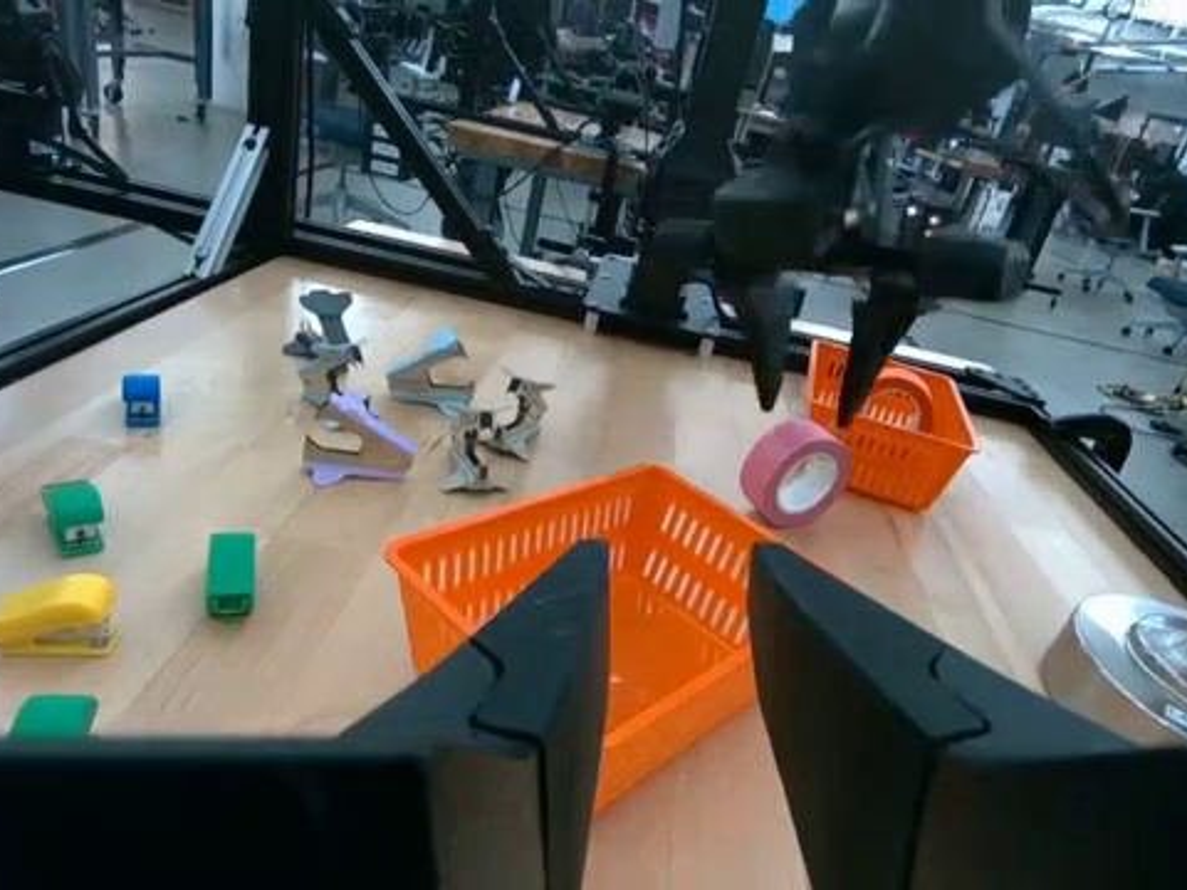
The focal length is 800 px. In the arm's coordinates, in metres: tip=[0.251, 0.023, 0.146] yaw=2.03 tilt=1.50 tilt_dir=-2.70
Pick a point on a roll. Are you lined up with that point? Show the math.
Roll: pixel (795, 470)
Spot straight below the gripper: below the picture
Offset right in the picture ~ 0.122 m
Offset up in the picture ~ 0.327 m
Picture right, in the arm's axes = (cos(yaw), sin(yaw)) = (cos(2.03), sin(2.03)) = (-0.443, 0.896)
Picture up, in the arm's axes = (-sin(yaw), cos(yaw)) = (-0.896, -0.443)
Move = offset right * picture right + offset up * picture up = 0.122 * (-0.443, 0.896) + 0.327 * (-0.896, -0.443) = (-0.347, -0.036) m
New position = tip + move = (0.251, 0.023) + (-0.347, -0.036) = (-0.096, -0.013) m
Distance to move = sqrt((-0.347)**2 + (-0.036)**2) = 0.349 m
Lined up (within 0.02 m)? 0.349 >= 0.02, so no
